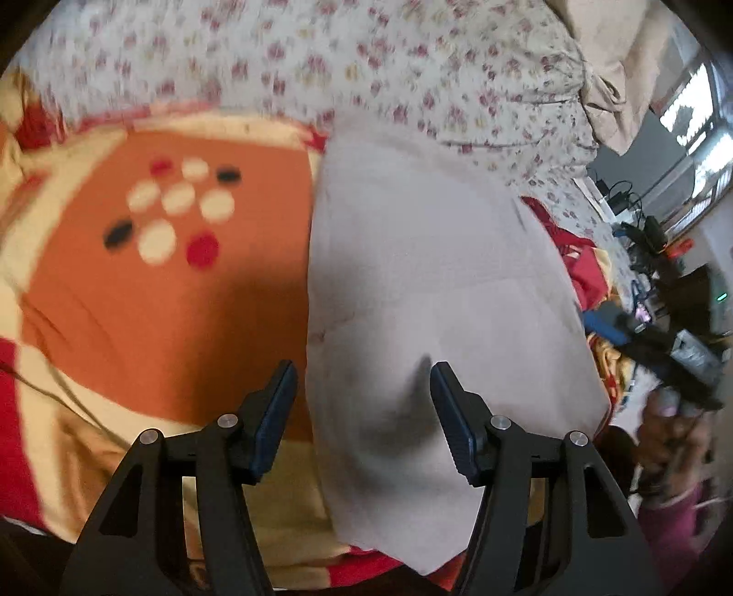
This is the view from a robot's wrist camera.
Depth check: is point (x=498, y=365) in front of point (x=199, y=94) from the camera's point of view? Reply YES or NO.

YES.

Need depth of point (x=566, y=176) from the camera. Give it in centimetres. No need to be exact.

The distance from the camera to point (x=566, y=176) comes out to 55 centimeters.

Tell me the distance from the camera to point (x=362, y=502). Give it in centimetres. No need to be exact.

The camera sees point (x=362, y=502) at a depth of 10 centimeters.

Estimate the camera's range to point (x=462, y=438). Give it in centimetres. No need to be exact.

The estimated depth of point (x=462, y=438) from the camera is 8 centimeters.

In the actual world, point (x=362, y=502) is how far from point (x=327, y=515)? Give it in centimetres. No need to be exact.

Measured in 3D, the distance from point (x=362, y=502) to point (x=327, y=515) is 5 centimeters.

Is it point (x=197, y=165) or point (x=327, y=515) that's closer to the camera?

In the depth comparison of point (x=197, y=165) and point (x=327, y=515), the closer one is point (x=327, y=515).

Please compute the straight-line distance between point (x=566, y=176) and point (x=197, y=165). Give it in centimetres. No need to be exact.

A string stretched from point (x=566, y=176) to point (x=197, y=165) would measure 80 centimeters.

